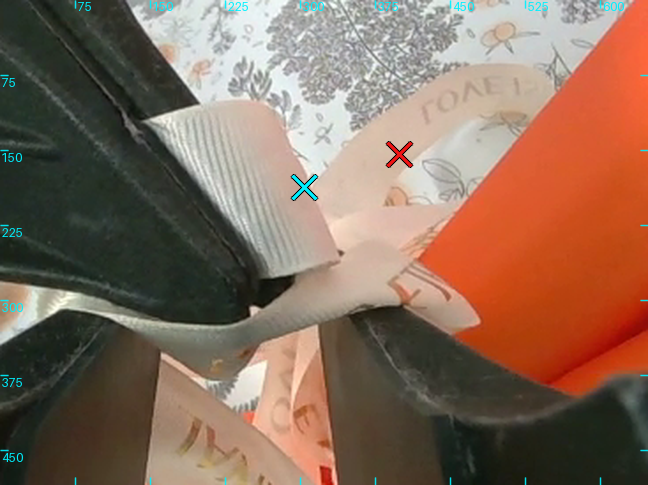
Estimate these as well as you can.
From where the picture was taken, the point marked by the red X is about 29 centimeters away.
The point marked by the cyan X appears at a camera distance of 10 centimeters.
